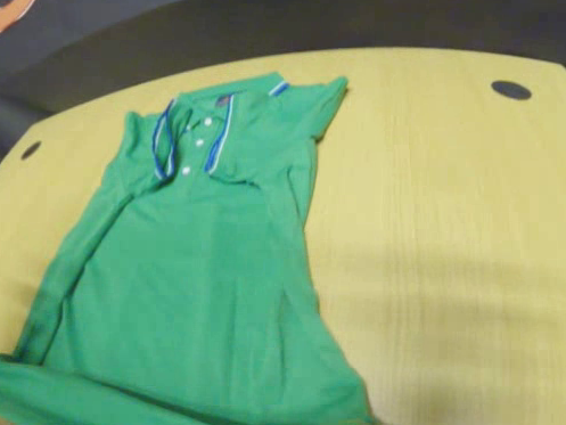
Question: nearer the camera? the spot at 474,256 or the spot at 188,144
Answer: The spot at 474,256.

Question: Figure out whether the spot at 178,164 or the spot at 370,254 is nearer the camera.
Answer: The spot at 370,254.

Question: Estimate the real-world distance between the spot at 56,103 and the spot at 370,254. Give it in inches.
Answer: 31.5 inches.

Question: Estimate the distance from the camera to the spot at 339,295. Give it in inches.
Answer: 10.0 inches.

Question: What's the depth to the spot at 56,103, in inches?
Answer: 27.1 inches.

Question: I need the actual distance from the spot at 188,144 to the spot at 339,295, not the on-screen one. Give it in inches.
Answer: 11.5 inches.

